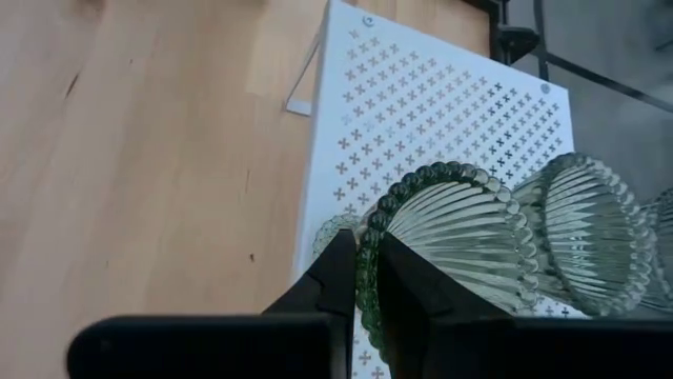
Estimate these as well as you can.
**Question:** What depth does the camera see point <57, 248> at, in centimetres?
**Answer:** 27.0 cm

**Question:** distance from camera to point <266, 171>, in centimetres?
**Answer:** 34.7 cm

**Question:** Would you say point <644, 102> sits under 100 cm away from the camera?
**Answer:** no

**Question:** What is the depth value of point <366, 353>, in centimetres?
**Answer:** 18.2 cm

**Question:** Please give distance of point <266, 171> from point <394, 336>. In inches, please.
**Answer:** 11.2 in

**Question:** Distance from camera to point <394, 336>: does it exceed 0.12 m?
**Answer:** no

